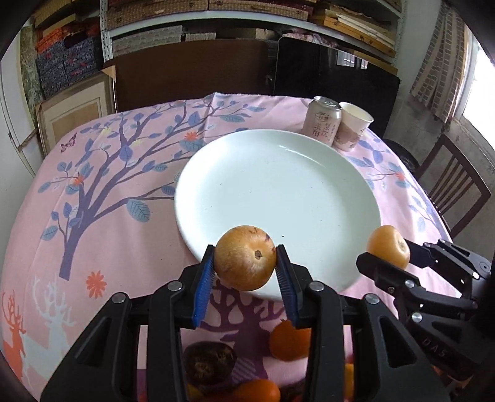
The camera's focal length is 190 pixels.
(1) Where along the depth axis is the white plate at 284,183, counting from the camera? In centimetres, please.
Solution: About 26.1 cm.
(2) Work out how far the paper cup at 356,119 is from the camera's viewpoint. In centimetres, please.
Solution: About 27.3 cm from the camera.
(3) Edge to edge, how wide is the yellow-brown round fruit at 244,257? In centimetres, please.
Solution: Just about 3.7 cm.
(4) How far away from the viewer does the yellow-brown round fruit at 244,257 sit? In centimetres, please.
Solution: About 10.2 cm.
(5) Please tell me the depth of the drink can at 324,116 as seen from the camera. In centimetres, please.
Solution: Its depth is about 27.8 cm.
